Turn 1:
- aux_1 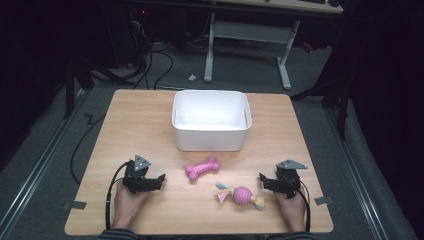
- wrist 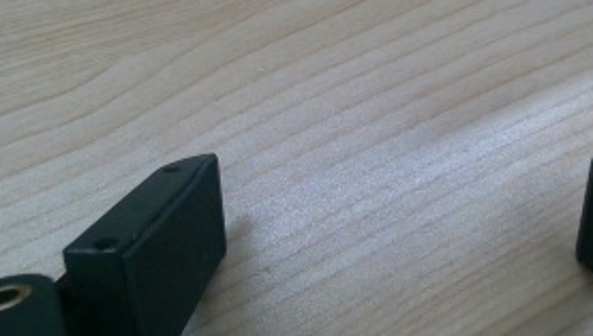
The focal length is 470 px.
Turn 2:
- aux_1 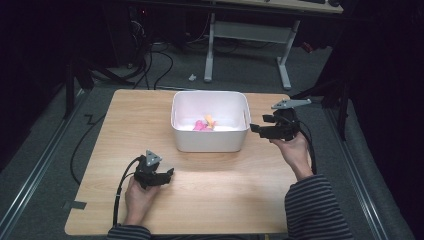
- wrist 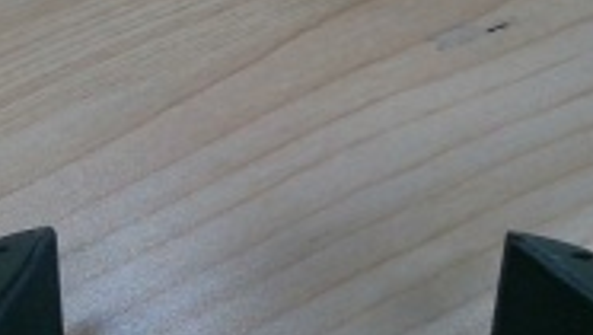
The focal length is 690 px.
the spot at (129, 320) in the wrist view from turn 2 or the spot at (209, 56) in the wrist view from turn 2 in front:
The spot at (129, 320) in the wrist view from turn 2.
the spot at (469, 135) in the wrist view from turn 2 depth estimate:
5 inches.
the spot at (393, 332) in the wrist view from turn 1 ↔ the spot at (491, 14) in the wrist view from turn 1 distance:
4 inches.
